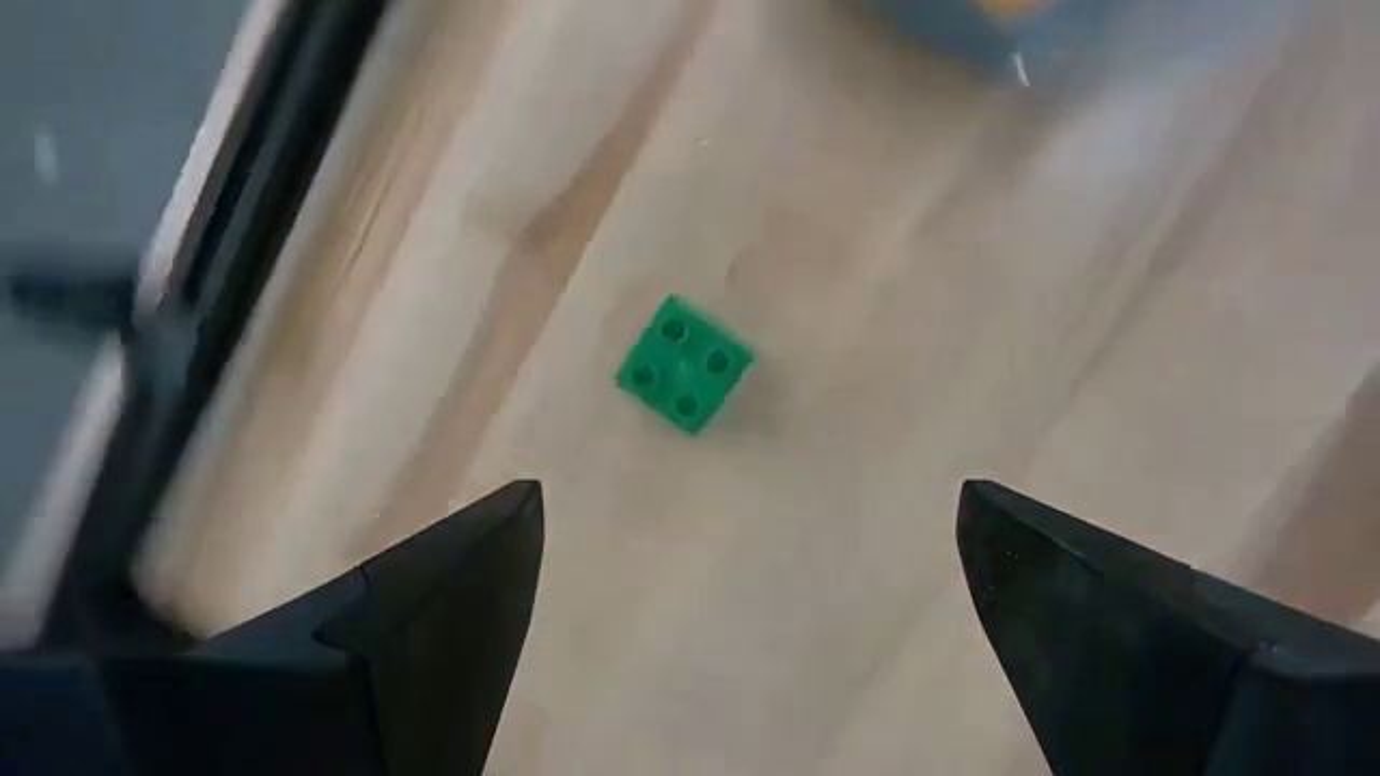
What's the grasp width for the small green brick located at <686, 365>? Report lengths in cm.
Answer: 3.1 cm.
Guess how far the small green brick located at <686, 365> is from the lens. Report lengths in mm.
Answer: 212 mm.
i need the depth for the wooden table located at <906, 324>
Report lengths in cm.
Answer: 22.0 cm.
